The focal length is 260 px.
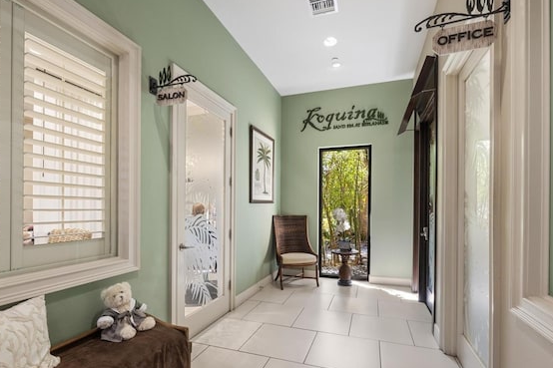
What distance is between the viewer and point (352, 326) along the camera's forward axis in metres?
2.70

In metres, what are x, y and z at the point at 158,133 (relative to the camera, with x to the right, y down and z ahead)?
(-0.94, -0.41, 2.19)

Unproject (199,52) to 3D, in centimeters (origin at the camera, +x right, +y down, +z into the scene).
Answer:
(-76, -131, 271)

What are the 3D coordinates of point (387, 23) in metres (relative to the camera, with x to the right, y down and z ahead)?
(1.25, -1.79, 2.94)

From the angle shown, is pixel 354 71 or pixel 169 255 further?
pixel 354 71

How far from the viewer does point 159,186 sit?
7.18 ft

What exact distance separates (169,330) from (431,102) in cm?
328

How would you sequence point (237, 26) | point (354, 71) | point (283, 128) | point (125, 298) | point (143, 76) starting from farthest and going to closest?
point (283, 128), point (354, 71), point (237, 26), point (143, 76), point (125, 298)

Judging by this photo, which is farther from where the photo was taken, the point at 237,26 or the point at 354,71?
the point at 354,71

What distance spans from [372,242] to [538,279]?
133 inches

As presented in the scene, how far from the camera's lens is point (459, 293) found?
207 centimetres

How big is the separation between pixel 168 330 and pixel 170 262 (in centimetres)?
65

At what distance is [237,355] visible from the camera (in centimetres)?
219

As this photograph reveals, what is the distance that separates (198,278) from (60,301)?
1.25 m

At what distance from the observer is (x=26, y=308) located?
1249 mm

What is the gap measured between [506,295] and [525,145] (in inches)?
28.4

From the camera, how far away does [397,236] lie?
415 centimetres

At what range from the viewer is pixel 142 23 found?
2061 millimetres

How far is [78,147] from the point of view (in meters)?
1.73

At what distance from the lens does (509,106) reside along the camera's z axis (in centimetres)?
121

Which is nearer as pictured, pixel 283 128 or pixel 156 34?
pixel 156 34

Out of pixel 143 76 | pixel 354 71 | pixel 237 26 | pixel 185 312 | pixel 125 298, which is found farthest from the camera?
pixel 354 71

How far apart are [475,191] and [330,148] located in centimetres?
300
